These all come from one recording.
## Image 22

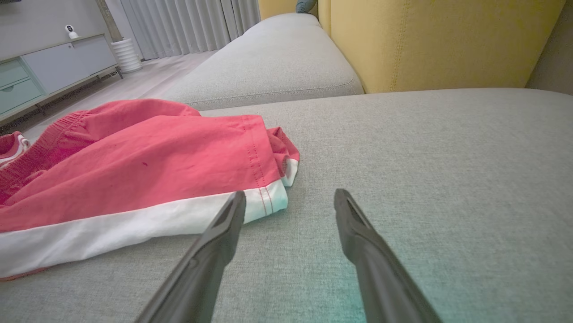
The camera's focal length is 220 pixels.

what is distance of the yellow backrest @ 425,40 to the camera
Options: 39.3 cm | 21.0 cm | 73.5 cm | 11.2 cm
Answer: 39.3 cm
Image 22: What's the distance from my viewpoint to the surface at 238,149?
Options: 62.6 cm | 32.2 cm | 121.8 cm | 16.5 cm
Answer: 16.5 cm
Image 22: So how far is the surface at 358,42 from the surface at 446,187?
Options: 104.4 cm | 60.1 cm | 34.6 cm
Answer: 60.1 cm
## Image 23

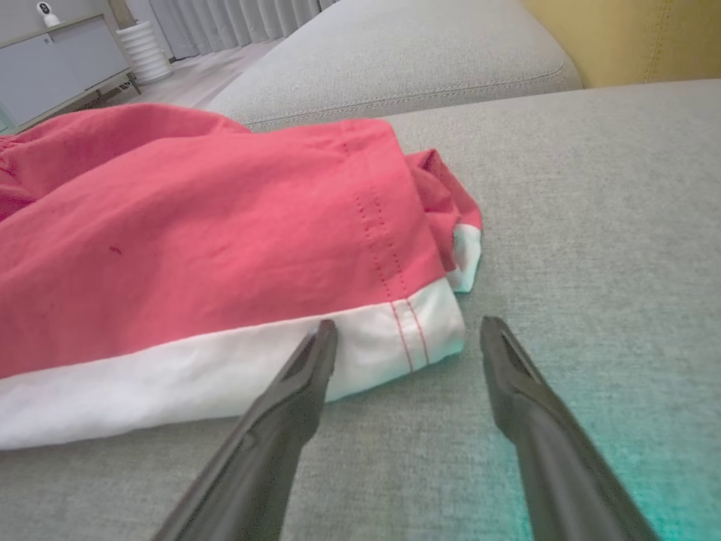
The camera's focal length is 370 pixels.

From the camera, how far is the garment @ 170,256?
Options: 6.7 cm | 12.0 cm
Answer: 12.0 cm
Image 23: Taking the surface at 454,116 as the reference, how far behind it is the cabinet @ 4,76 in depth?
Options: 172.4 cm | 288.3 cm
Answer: 172.4 cm
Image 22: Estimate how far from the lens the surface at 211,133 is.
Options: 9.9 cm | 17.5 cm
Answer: 17.5 cm
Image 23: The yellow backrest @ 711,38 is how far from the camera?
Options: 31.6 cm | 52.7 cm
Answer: 31.6 cm
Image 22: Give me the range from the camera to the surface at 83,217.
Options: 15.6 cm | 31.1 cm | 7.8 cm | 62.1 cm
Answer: 15.6 cm
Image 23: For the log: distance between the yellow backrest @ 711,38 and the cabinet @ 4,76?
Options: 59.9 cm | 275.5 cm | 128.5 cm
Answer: 275.5 cm
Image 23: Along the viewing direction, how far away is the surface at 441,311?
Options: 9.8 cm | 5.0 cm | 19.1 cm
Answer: 9.8 cm
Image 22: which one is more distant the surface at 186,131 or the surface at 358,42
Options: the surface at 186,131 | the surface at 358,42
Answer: the surface at 358,42
